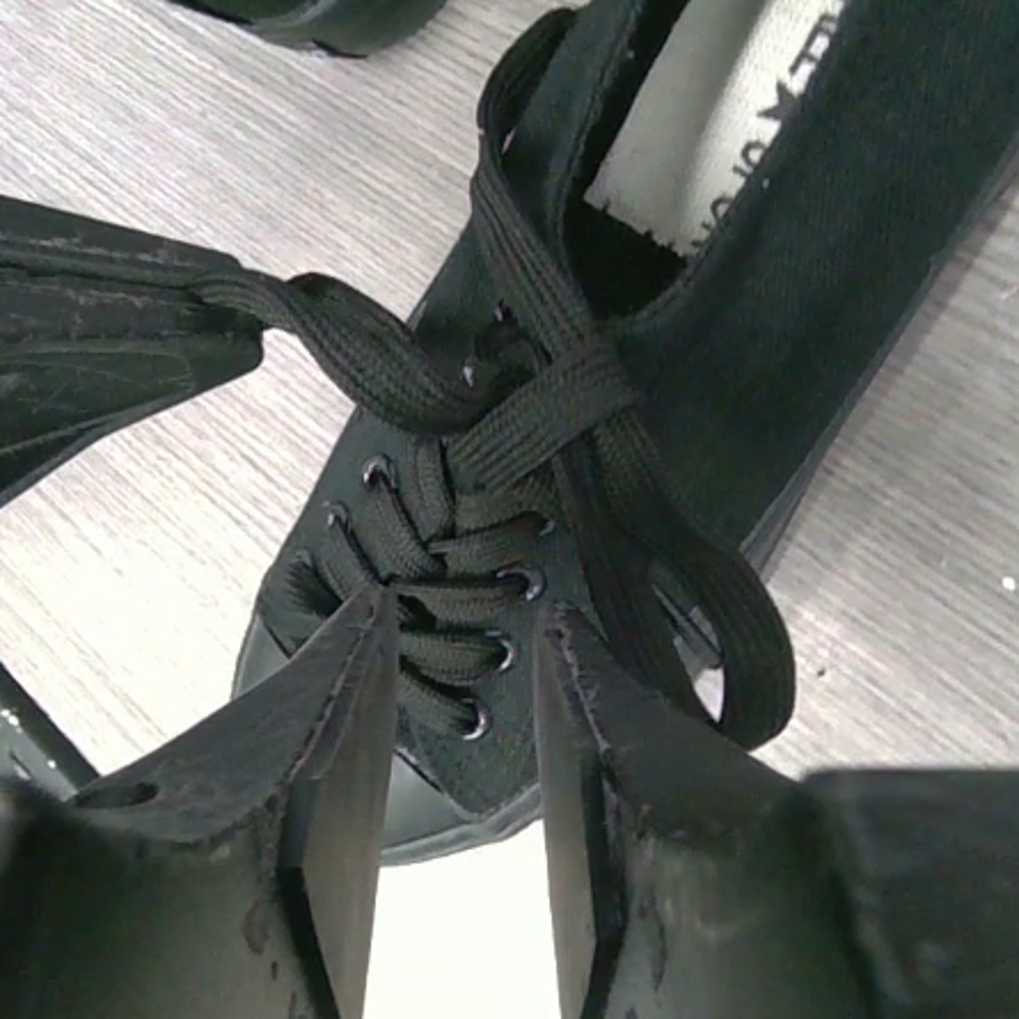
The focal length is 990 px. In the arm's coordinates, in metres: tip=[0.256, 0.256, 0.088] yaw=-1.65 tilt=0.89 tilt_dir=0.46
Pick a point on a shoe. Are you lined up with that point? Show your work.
Shoe: at (770, 40)
Spot straight below the gripper: (566, 570)
Error right in the picture: about 0.028 m
Error up in the picture: about 0.090 m
Picture right, in the arm's axes = (cos(yaw), sin(yaw)) = (cos(-1.65), sin(-1.65)) = (-0.079, -0.997)
Picture up, in the arm's axes = (-sin(yaw), cos(yaw)) = (0.997, -0.079)
Move = error right * picture right + error up * picture up = 0.028 * (-0.079, -0.997) + 0.090 * (0.997, -0.079) = (0.088, -0.035) m
Target = tip + move = (0.256, 0.256) + (0.088, -0.035) = (0.344, 0.221) m
Length of the move = sqrt(0.088^2 + (-0.035)^2) = 0.095 m
Lined up (within 0.02 m)? 0.095 >= 0.02, so no
